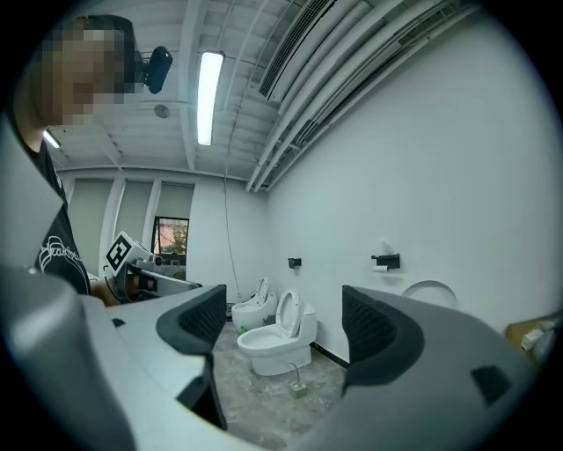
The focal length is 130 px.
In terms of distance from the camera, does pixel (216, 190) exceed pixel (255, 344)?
Yep
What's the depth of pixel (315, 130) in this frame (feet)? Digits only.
4.8
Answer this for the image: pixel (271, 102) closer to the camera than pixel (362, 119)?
Nope
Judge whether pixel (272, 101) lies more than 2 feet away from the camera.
Yep
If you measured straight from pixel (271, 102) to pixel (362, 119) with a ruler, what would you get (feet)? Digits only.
3.6
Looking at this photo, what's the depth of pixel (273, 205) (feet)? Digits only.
8.8
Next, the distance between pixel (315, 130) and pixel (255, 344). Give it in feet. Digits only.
8.0
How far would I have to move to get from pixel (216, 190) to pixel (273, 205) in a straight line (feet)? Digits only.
4.0
